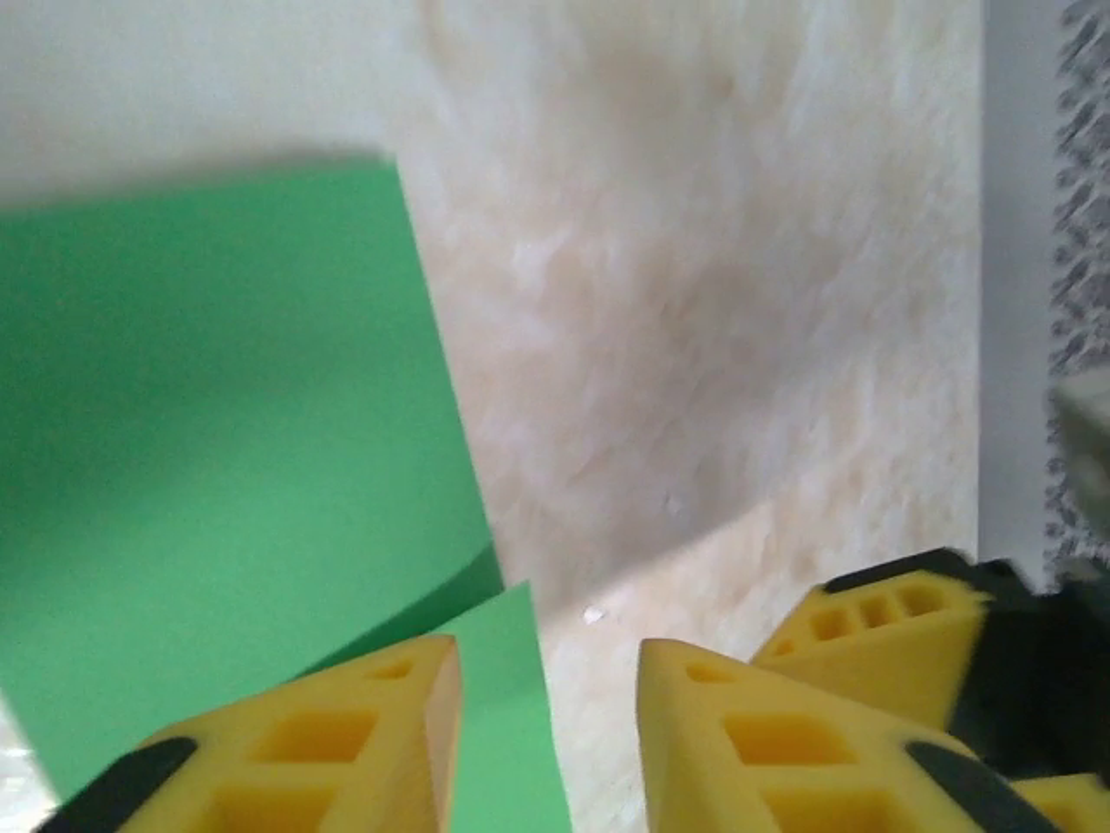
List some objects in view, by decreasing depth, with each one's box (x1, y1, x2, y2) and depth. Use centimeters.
green paper sheet: [441, 587, 571, 833]; 18.7 cm
green paper sheet: [0, 161, 501, 798]; 13.0 cm

